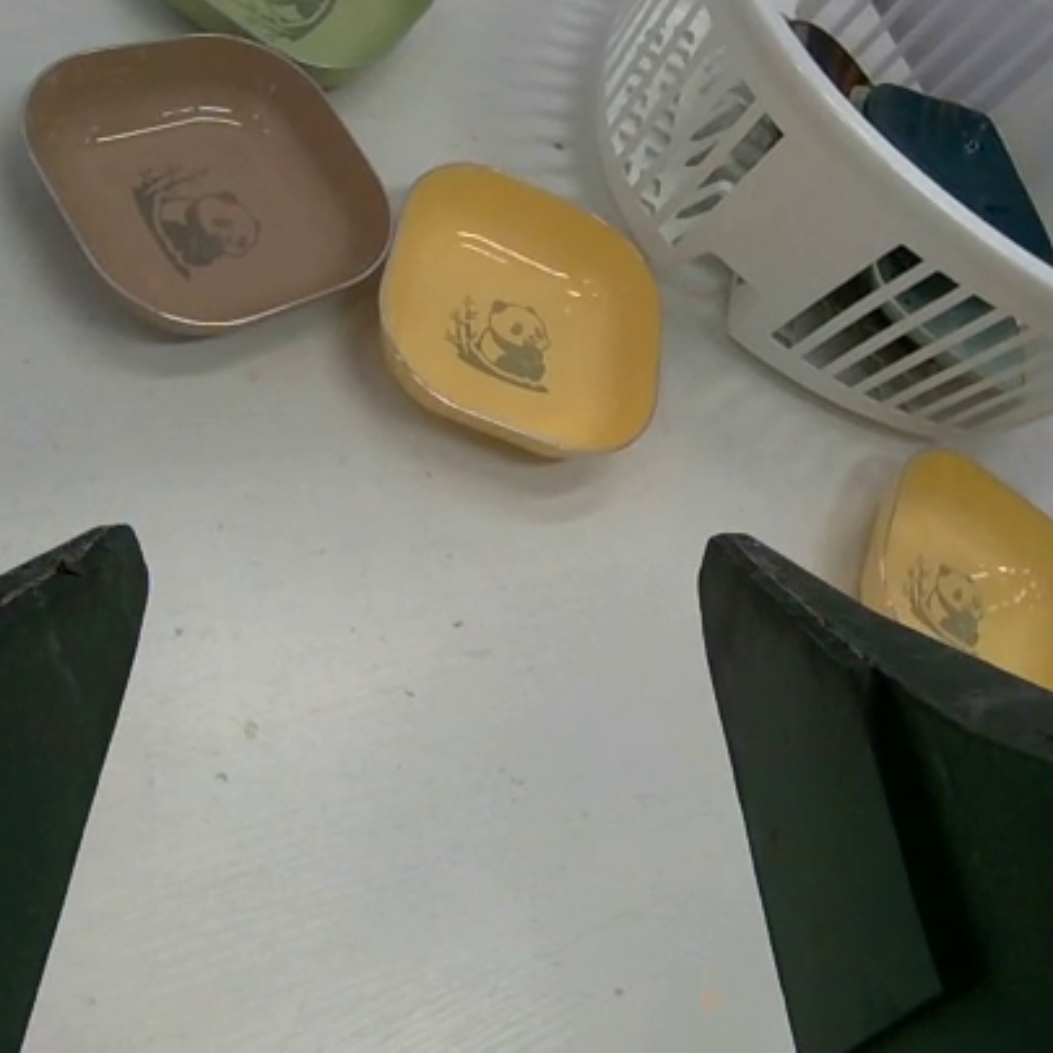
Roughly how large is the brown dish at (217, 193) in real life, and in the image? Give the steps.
Physical span ≈ 13.4 cm
Opposite edges: (135, 45), (283, 308)
Span in pixels = √((283 − 135)² + (308 − 45)²) = 302 px
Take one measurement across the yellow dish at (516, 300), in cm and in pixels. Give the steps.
Physical span ≈ 13.9 cm
Opposite edges: (390, 261), (655, 369)
Span in pixels = √((655 − 390)² + (369 − 261)²) = 286 px
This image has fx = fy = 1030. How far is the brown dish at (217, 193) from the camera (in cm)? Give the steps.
Distance = focal length × physical span / span in pixels = 1030 × 13.4 / 302 = 45.7 cm
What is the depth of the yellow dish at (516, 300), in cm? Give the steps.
Distance = focal length × physical span / span in pixels = 1030 × 13.9 / 286 = 50.1 cm
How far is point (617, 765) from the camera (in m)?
0.433
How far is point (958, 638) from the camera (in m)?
0.551
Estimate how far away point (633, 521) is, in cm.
49.4
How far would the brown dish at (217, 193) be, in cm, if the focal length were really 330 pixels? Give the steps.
Distance = focal length × physical span / span in pixels = 330 × 13.4 / 302 = 14.6 cm
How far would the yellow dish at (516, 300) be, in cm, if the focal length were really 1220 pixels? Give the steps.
Distance = focal length × physical span / span in pixels = 1220 × 13.9 / 286 = 59.3 cm
